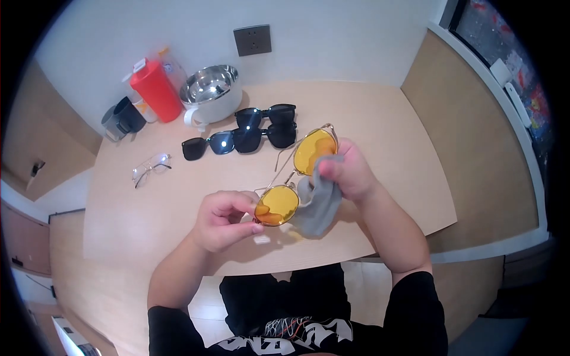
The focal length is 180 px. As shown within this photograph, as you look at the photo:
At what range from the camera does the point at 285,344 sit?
0.231m

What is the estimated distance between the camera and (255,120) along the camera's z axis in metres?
0.410

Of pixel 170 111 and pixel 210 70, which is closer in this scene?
pixel 210 70

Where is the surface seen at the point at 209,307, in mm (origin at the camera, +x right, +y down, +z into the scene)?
(-625, 1055, 1299)

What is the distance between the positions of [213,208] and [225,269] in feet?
0.559

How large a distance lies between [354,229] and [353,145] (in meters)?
0.182

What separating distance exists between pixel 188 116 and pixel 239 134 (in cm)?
12.8

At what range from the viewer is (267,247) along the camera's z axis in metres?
0.336

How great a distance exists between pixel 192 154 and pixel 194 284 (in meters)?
0.293

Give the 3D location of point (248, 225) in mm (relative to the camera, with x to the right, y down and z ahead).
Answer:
(-38, 43, 218)

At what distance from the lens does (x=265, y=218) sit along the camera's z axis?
0.223 meters

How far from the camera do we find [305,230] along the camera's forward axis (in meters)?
0.291

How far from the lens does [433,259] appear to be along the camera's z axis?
392 millimetres

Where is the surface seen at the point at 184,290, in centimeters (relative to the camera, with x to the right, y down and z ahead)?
(-16.7, 17.7, 25.1)

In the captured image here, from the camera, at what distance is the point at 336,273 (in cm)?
56.6

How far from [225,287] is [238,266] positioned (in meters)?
0.262

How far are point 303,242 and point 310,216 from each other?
0.094 m

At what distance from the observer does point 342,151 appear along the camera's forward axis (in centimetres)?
22.1

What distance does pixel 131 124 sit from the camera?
1.378ft
